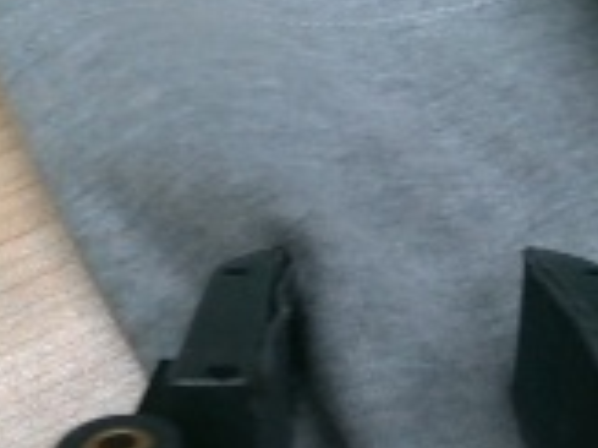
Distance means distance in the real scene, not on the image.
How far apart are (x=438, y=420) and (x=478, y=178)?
3.6 cm

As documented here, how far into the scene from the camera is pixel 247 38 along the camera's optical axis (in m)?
0.123

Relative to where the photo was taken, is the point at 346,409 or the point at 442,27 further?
the point at 442,27

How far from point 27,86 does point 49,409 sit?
1.79 inches

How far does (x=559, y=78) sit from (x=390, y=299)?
50mm

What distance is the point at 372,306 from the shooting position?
95 millimetres

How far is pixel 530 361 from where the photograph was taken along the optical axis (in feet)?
0.288

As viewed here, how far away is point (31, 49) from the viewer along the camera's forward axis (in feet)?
0.386

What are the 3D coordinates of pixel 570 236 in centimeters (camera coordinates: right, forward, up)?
(3.6, 10.3, -0.2)

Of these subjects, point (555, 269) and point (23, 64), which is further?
point (23, 64)

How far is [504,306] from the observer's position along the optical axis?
0.322 feet

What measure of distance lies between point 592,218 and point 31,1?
0.087 m

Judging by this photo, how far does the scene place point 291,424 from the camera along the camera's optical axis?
3.49 inches

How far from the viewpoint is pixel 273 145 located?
0.345ft

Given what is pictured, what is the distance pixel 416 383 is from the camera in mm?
91

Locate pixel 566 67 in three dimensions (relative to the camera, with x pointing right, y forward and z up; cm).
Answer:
(4.2, 12.3, 2.4)

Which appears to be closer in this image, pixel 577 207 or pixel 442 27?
pixel 577 207

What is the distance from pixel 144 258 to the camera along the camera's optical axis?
0.332 feet

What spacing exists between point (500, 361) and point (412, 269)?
1.6 centimetres

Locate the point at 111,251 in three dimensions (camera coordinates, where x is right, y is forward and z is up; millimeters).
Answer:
(-24, 104, -4)
